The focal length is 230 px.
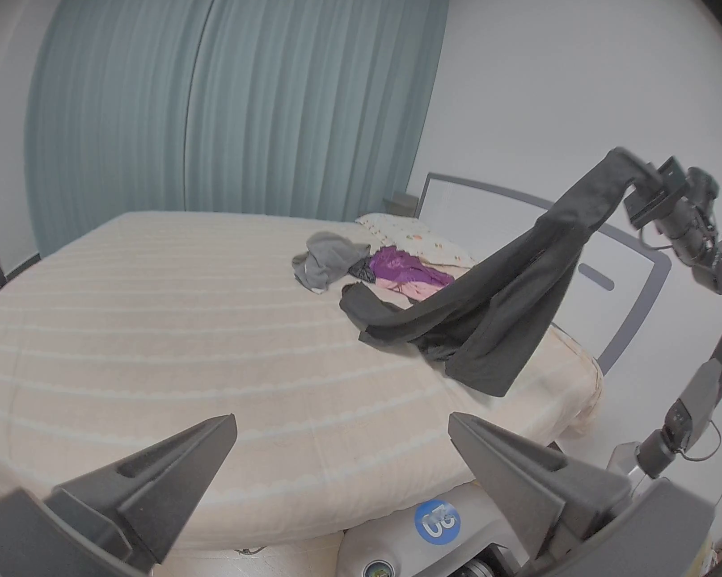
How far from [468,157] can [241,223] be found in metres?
1.337

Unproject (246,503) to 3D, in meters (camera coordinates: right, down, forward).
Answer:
(-0.125, 0.240, 0.175)

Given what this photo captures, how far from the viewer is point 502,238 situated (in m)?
1.015

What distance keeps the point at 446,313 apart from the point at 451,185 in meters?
1.247

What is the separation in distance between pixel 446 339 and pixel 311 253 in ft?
1.398

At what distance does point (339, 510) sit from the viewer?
206 mm

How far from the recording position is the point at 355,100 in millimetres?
1400

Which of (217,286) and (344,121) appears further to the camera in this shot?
(344,121)

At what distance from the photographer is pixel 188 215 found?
106.9cm

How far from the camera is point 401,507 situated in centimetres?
25.5

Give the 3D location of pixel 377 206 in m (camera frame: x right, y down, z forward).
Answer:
(0.142, -0.697, 1.938)

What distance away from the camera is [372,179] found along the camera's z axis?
179.1cm

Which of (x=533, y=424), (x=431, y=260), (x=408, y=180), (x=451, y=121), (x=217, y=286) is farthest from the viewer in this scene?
(x=408, y=180)

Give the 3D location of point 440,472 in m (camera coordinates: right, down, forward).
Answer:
(0.121, 0.264, 0.268)

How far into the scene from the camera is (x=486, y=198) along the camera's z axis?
110.3cm

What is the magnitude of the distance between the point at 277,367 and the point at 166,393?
183 millimetres

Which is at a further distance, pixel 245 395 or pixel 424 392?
pixel 424 392

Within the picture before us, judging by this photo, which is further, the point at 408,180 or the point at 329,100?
the point at 408,180

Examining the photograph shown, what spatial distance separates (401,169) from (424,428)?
75.80 inches

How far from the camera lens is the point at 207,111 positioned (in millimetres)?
1111

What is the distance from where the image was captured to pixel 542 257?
28.7 centimetres

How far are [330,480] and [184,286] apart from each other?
55.0 centimetres

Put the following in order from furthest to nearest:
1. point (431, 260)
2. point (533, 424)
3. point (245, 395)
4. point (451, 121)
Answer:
point (451, 121), point (431, 260), point (533, 424), point (245, 395)
